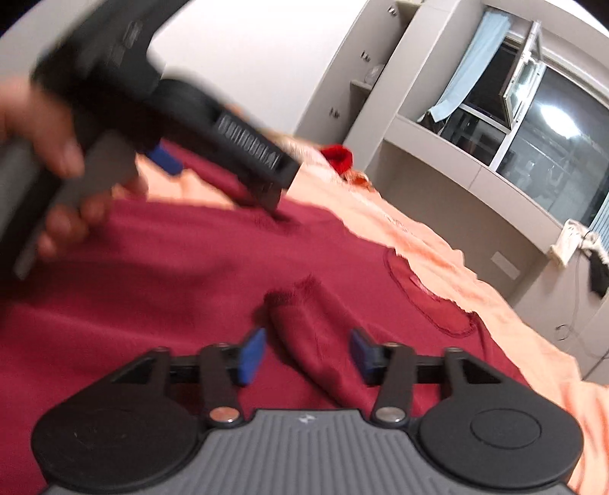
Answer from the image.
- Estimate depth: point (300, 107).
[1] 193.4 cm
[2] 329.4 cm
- [1]
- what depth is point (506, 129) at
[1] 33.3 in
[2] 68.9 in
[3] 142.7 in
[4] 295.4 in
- [2]
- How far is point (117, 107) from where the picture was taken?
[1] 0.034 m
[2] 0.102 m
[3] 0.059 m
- [2]
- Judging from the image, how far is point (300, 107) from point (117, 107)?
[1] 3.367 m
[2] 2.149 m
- [2]
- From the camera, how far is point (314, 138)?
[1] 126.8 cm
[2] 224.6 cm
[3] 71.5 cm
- [2]
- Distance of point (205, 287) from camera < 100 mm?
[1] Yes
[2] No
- [2]
